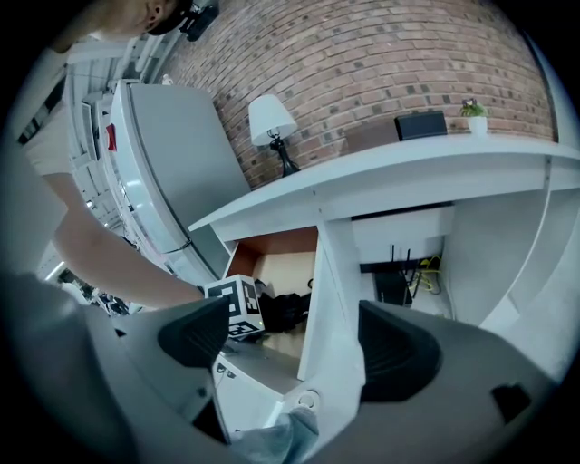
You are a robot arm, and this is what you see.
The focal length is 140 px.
* **the lamp distance from viewpoint:** 17.5 inches
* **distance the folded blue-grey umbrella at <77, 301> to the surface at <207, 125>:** Folded blue-grey umbrella not visible
